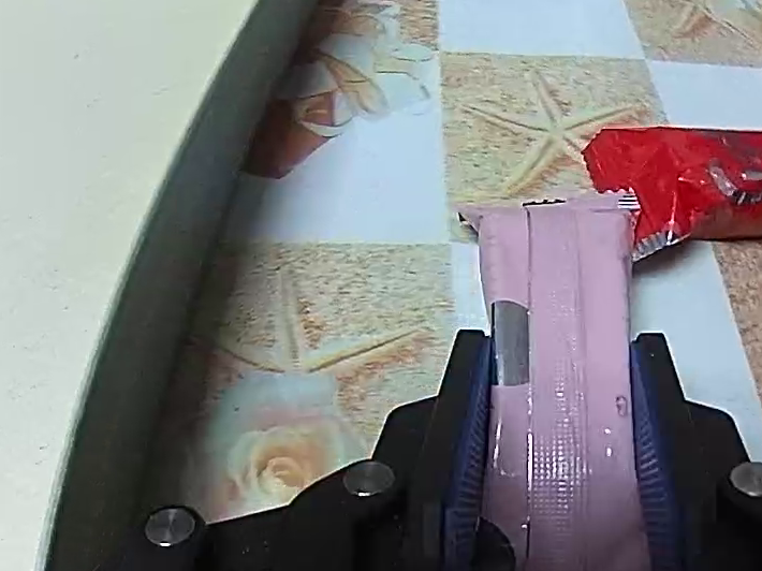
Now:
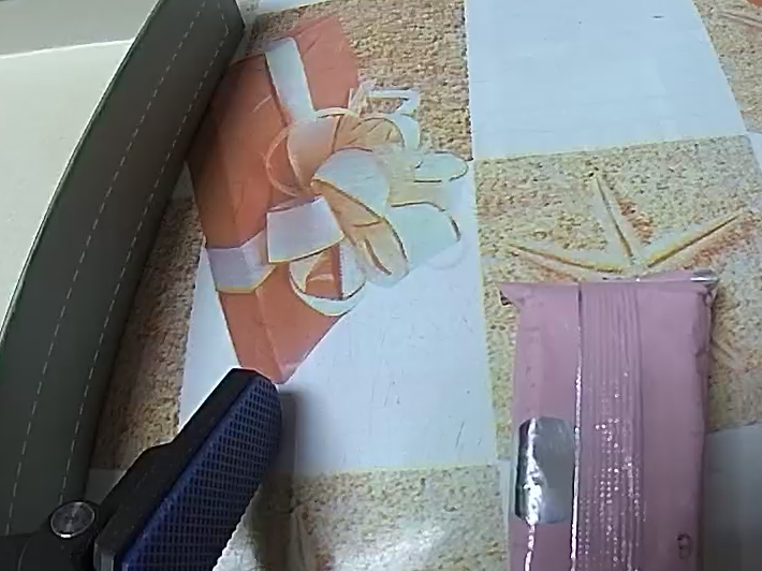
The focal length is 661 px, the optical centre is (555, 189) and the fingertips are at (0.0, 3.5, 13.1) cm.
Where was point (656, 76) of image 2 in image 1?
[580, 16]
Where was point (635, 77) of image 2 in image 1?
[565, 15]
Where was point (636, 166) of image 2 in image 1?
[561, 69]
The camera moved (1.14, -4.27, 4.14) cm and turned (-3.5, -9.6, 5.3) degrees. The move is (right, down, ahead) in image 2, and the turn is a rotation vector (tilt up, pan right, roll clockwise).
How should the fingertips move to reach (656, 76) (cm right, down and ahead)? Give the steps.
Same point in image 1: (580, 16)
Lens distortion: small
Corrected for the turn = (580, 16) rotated by (3.5, 9.6, -5.3) degrees = (675, -39)
Shift in y = -39 - 76 = -115 px
Pixels from centre = -39 - 189 = -228 px
Depth = (focal length · move down - pixels from centre · move ahead) / shift = (661 · (-4.27) - (-228) · 4.14) / (-115) = (-2822.47 - (-943.92)) / (-115) = -1878.55 / (-115) = 16.3 cm
Right of the camera = (x - centre x) · depth / focal length = (656 - 555) · 16.3 / 661 = 2.5 cm
Down from the camera = (y - centre y) · depth / focal length = (76 - 189) · 16.3 / 661 = -2.8 cm
From the fingertips = (right, down, depth) - fingertips = (2.5, -2.8, 16.3) - (0.0, 3.5, 13.1) = (2.5, -6.3, 3.2) cm
If I closed now, would that point be between the fingertips? no
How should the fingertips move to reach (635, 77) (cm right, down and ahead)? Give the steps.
Same point in image 1: (565, 15)
Lens distortion: small
Corrected for the turn = (565, 15) rotated by (3.5, 9.6, -5.3) degrees = (659, -37)
Shift in y = -37 - 77 = -114 px
Pixels from centre = -37 - 189 = -226 px
Depth = (focal length · move down - pixels from centre · move ahead) / shift = (661 · (-4.27) - (-226) · 4.14) / (-114) = (-2822.47 - (-935.64)) / (-114) = -1886.83 / (-114) = 16.6 cm
Right of the camera = (x - centre x) · depth / focal length = (635 - 555) · 16.6 / 661 = 2.0 cm
Down from the camera = (y - centre y) · depth / focal length = (77 - 189) · 16.6 / 661 = -2.8 cm
From the fingertips = (right, down, depth) - fingertips = (2.0, -2.8, 16.6) - (0.0, 3.5, 13.1) = (2.0, -6.3, 3.5) cm
If I closed now, would that point be between the fingertips? no
